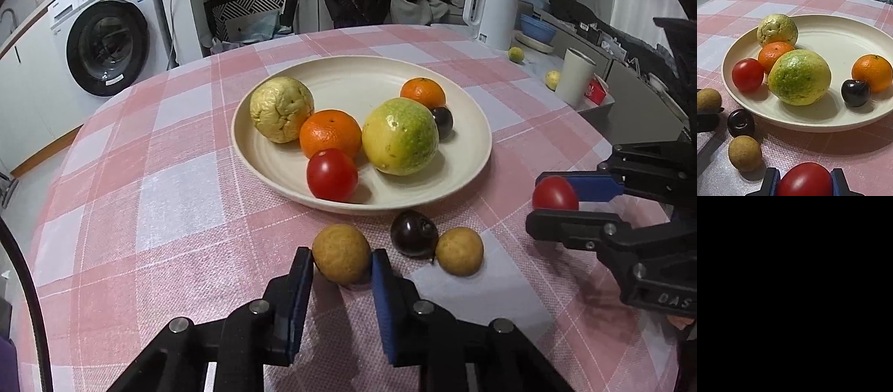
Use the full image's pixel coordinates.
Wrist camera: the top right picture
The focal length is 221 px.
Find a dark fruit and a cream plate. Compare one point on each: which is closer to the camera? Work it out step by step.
Dark fruit: at (740, 122), depth ≈ 16.4 cm
Cream plate: at (848, 35), depth ≈ 26.9 cm
Compare the depths: 16.4 < 26.9
Answer: dark fruit
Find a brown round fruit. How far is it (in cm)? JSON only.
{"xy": [707, 100], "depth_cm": 16.5}
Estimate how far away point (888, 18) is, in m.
0.332
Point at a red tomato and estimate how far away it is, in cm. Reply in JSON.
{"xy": [804, 191], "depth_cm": 10.1}
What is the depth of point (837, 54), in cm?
24.7
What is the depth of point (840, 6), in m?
0.360
